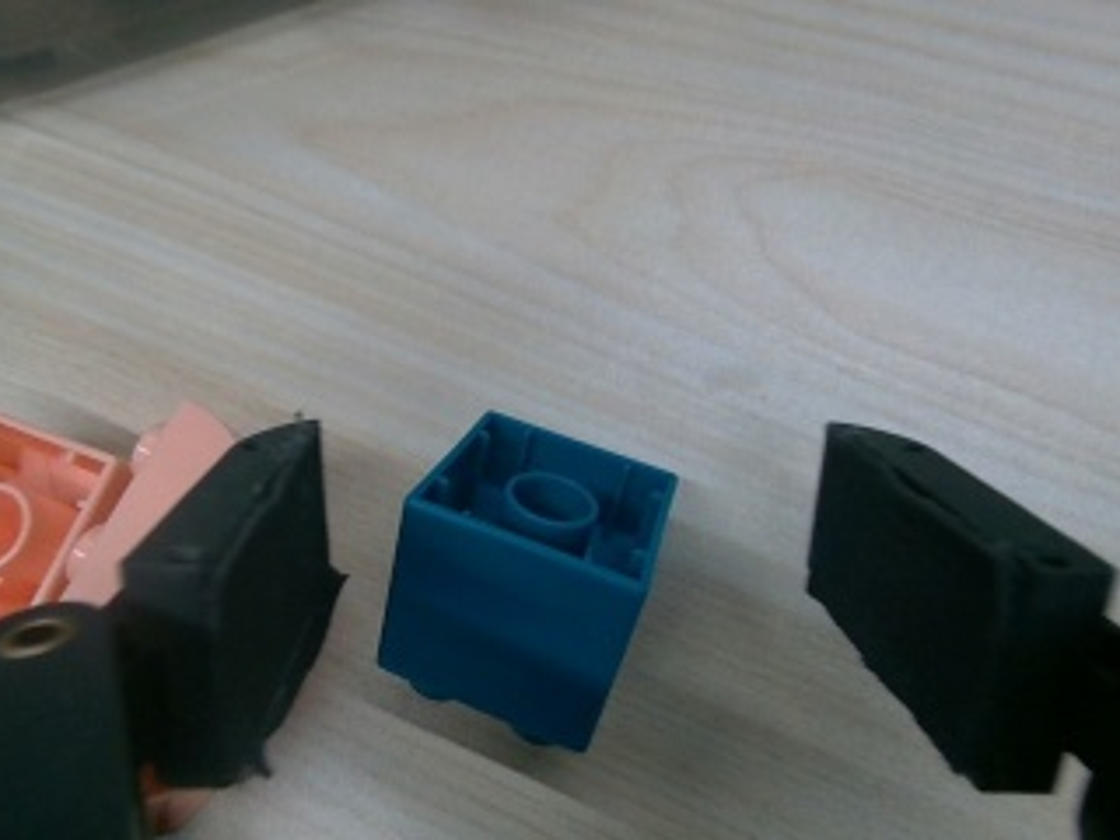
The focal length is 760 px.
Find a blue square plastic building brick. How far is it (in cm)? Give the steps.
Pixel: (589, 498)
Edges: (472, 704), (563, 439)
Apparent size = √((563 − 472)² + (704 − 439)²) = 280 px
True size ≈ 3.1 cm
Distance from the camera = focal length × true size ÷ apparent size = 760 × 3.1 ÷ 280 = 8.4 cm
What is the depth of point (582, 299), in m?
0.14
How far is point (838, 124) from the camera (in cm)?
14.4
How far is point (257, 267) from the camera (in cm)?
14.6
